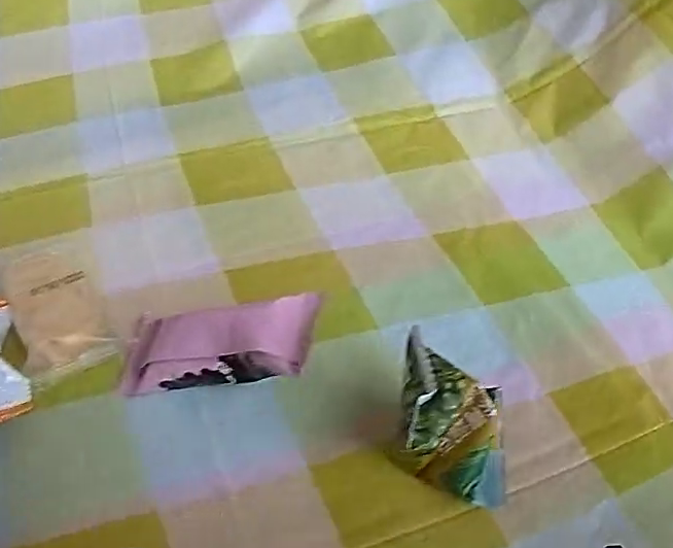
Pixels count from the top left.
Question: Which object lies further away from the lens, point (255, 114) or point (24, 236)?
Answer: The farther one is point (255, 114).

Question: I want to know how far point (488, 366) is from point (255, 114).
Answer: They're about 23cm apart.

Question: How far from point (627, 411) is point (196, 388)?
Answer: That's roughly 19cm.

Question: What's the spatial distance between point (331, 226) and point (24, 236)?
Answer: About 16cm, straight-line.

Question: Which is farther from the spot the photo was taken from, point (331, 226) or point (627, 411)?
Answer: Point (331, 226) is more distant.

Question: Give me the range from the camera to point (196, 388).
Answer: I'd say 25cm.

Question: Report the depth value at point (229, 410).
Answer: Somewhere near 24cm.

Question: Along the viewing direction, how far away is point (488, 366)?
Answer: Roughly 28cm.

